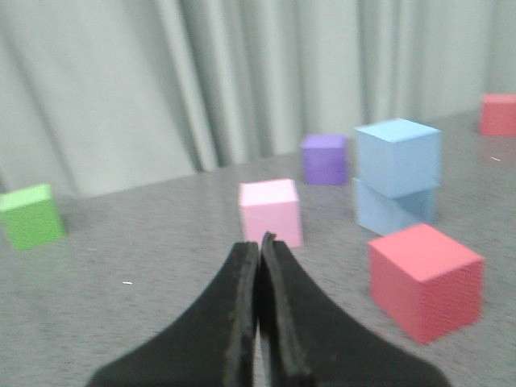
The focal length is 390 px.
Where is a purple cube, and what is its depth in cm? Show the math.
Pixel: (325, 163)
Endpoints: (324, 135), (324, 184)
Span in pixels = 184 - 135 = 49 px
Real span ≈ 7.7 cm
Distance = focal length · real span / span in pixels = 390 · 7.7 / 49 = 61.3 cm
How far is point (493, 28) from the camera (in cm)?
82.8
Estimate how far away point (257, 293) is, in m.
0.108
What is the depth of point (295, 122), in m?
0.760
